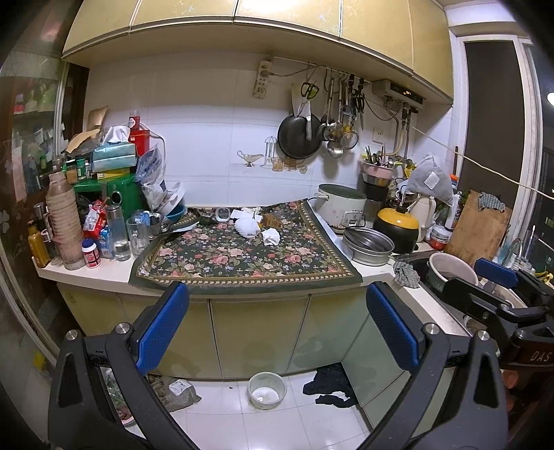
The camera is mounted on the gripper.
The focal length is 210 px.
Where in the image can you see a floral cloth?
(242, 259)

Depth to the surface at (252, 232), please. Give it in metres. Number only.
0.848

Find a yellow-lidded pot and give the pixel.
(398, 225)

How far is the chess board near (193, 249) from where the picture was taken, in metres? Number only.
not in the image

